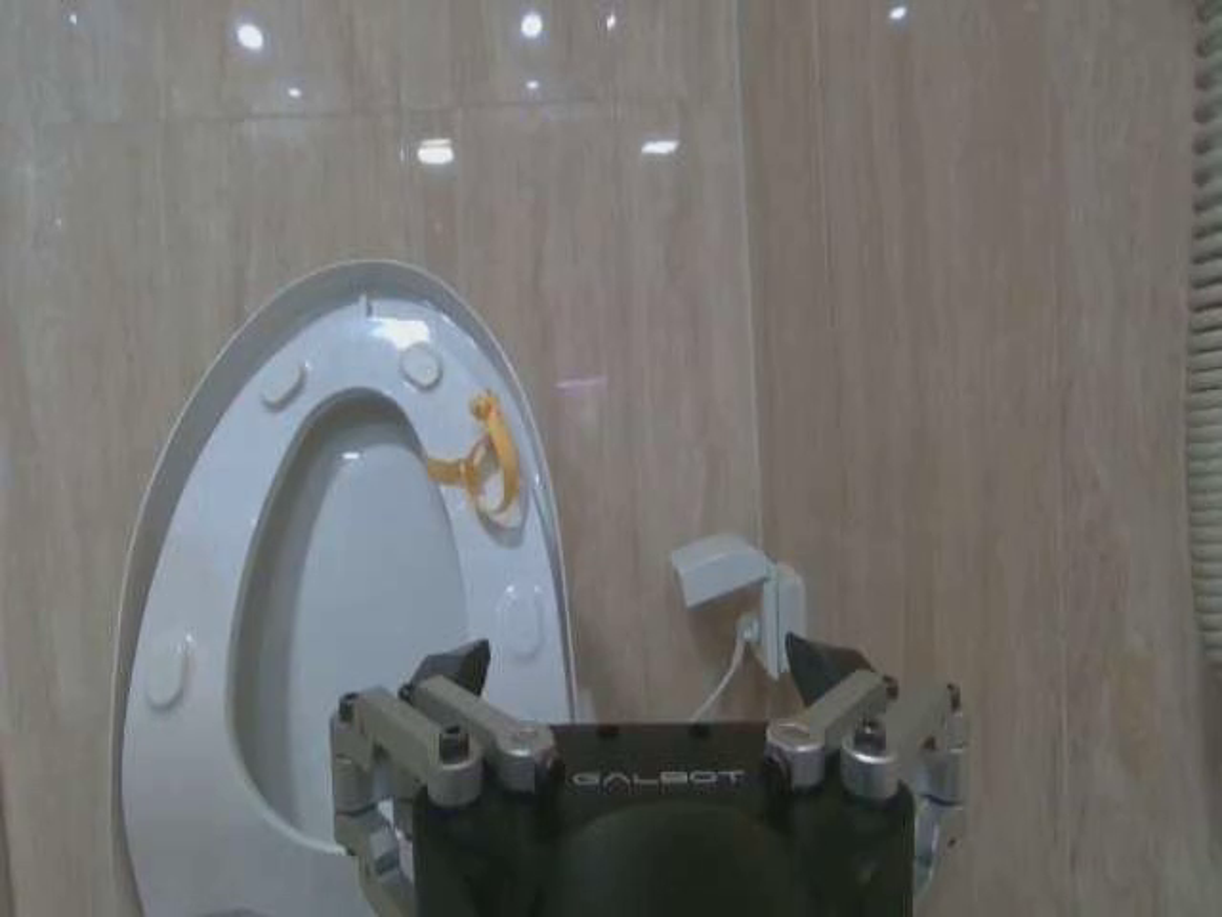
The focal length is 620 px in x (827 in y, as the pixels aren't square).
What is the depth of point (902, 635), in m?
0.537
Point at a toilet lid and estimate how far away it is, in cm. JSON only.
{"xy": [312, 553], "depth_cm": 57.5}
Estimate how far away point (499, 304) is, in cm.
85.1
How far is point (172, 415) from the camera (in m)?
0.814
